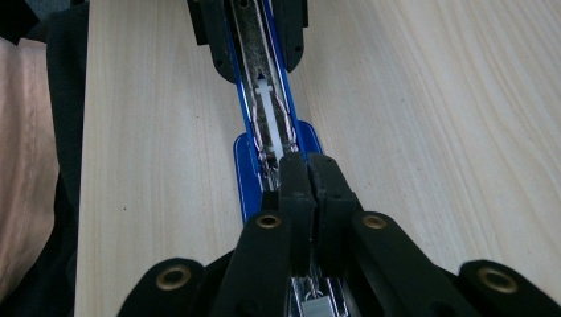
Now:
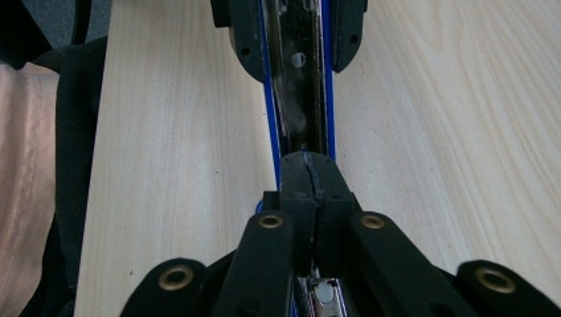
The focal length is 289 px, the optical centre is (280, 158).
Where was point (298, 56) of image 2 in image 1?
moved
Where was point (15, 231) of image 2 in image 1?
[26, 181]
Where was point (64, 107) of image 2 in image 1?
[55, 68]
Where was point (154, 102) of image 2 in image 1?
[135, 55]
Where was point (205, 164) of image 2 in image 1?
[186, 107]
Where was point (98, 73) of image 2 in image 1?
[83, 35]
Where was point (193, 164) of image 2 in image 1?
[175, 108]
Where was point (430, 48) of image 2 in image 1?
out of view
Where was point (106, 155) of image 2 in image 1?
[96, 106]
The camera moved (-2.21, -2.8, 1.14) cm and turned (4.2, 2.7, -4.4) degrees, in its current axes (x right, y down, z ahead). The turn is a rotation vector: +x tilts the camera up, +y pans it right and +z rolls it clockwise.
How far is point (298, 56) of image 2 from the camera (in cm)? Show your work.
In image 1: it moved, so can't triangulate
Depth ≈ 9.8 cm
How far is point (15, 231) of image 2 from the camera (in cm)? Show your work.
In image 1: (26, 181)
Lens distortion: small
Corrected for the turn = (26, 181) rotated by (-4.2, -2.7, 4.4) degrees = (-3, 183)
Parallax in y = 183 - 231 = -48 px
Pixels from centre = 183 - 158 = 25 px
Depth = (focal length × move down - pixels from centre × move ahead) / parallax = (289 × (-2.8) - 25 × 1.14) / (-48) = (-809.2 - 28.5) / (-48) = -837.7 / (-48) = 17.5 cm
